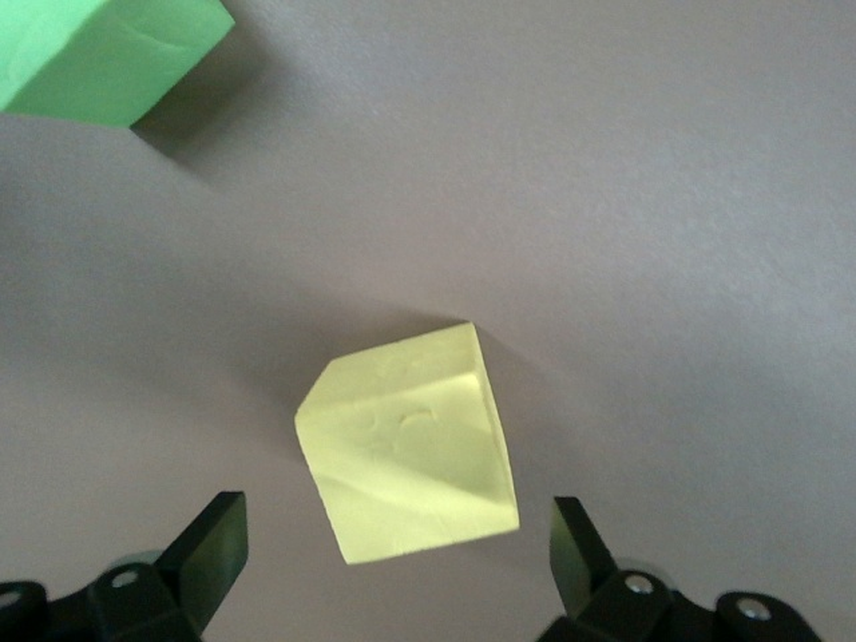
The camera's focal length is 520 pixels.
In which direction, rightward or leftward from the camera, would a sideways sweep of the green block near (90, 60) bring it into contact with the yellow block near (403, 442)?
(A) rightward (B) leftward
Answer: A
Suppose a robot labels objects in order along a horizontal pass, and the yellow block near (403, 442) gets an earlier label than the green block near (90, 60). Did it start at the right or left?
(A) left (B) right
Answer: B
